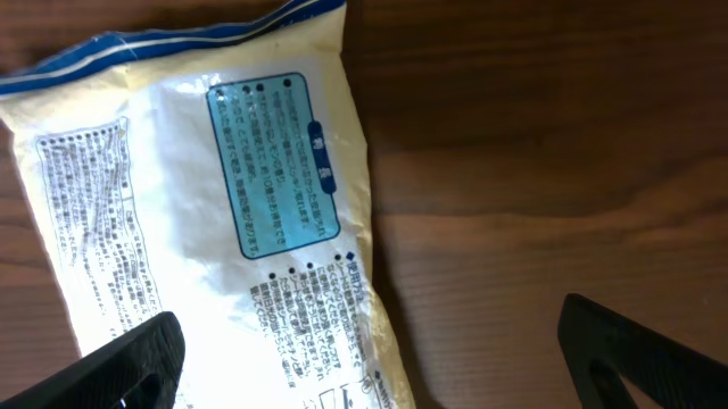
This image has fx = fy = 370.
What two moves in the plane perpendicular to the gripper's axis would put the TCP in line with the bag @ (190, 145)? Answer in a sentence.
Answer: In gripper coordinates, pointing the fingers straight at the bag @ (190, 145) calls for a shift of 5.9 centimeters to the left and 3.6 centimeters up.
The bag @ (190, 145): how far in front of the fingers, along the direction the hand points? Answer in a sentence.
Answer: The bag lies ahead of the gripper tips, along the gripper axis, by 5.1 centimeters.
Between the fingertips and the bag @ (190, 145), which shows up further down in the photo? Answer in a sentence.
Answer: The fingertips are further down in the photo.
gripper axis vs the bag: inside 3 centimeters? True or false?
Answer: False.
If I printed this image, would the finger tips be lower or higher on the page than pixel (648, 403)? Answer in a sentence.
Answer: The finger tips are higher in the image.
